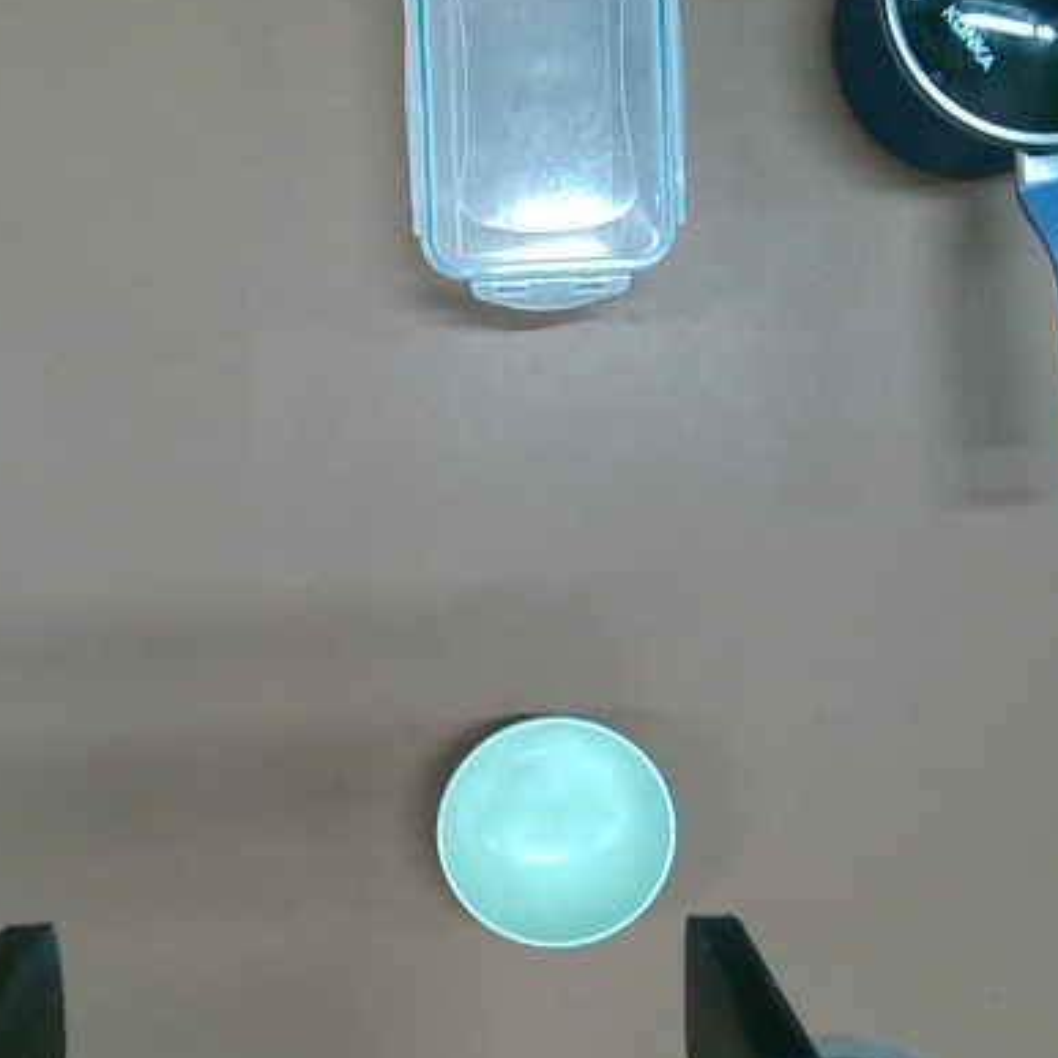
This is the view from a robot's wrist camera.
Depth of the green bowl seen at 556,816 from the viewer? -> From the viewpoint of this photo, the green bowl seen at 556,816 is 25.1 inches away.
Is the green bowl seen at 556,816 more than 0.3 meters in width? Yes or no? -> no
